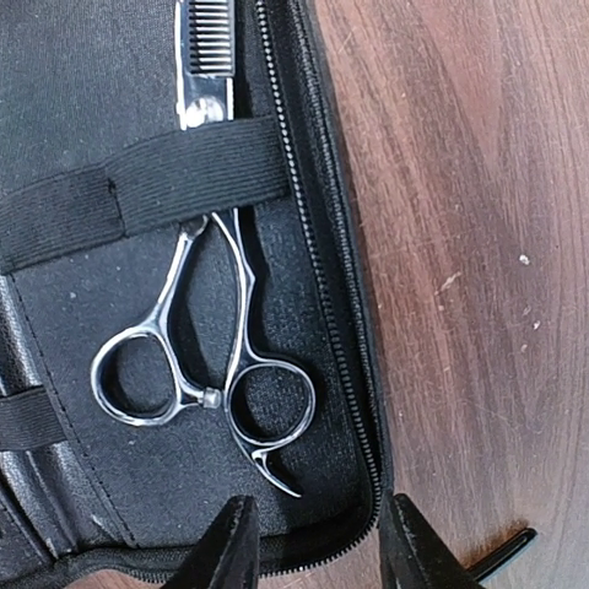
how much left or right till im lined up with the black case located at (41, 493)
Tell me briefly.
0.085 m left.
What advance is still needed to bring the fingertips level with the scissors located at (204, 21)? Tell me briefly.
0.037 m ahead.
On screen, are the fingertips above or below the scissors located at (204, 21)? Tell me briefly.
The fingertips appear below the scissors located at (204, 21) in the image.
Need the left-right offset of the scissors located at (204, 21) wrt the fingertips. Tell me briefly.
0.027 m left or so.
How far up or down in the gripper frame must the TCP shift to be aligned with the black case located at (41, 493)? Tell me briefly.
0.010 m down in the tool frame.
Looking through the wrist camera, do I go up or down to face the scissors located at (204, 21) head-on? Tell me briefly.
Head up to aim at the scissors located at (204, 21).
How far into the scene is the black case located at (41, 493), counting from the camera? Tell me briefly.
The black case located at (41, 493) sits about 0.099 m away.
